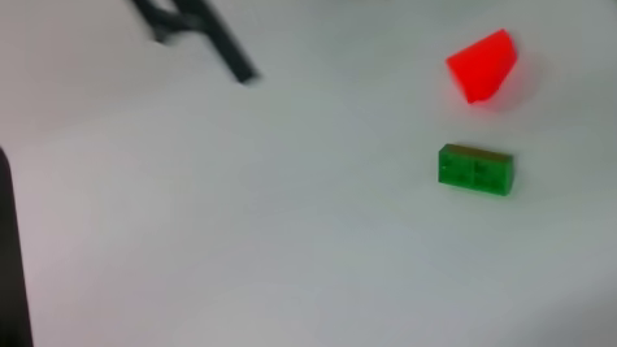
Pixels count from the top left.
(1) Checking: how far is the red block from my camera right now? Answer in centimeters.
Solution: 36.2 centimetres.
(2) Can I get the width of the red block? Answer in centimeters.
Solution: 3.3 centimetres.
